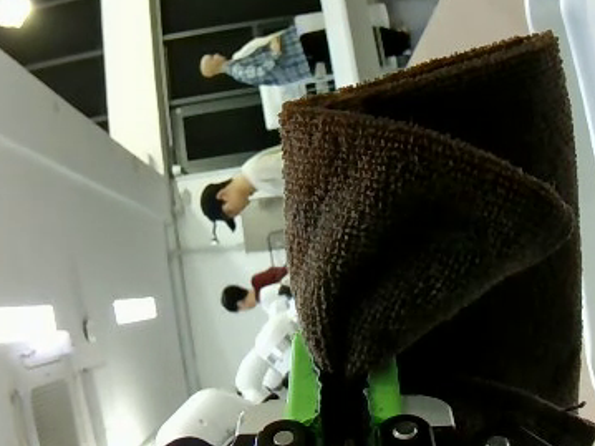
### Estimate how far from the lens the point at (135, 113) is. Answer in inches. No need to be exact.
Relative to the camera, the point at (135, 113) sits at a depth of 214 in.

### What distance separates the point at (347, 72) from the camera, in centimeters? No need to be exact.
The distance from the camera to the point at (347, 72) is 206 cm.

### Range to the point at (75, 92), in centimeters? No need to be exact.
The depth of the point at (75, 92) is 526 cm.

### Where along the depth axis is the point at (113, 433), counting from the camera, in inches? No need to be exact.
The point at (113, 433) has a depth from the camera of 142 in.

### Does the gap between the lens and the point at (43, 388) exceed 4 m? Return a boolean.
False

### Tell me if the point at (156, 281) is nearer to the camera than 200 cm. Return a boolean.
False

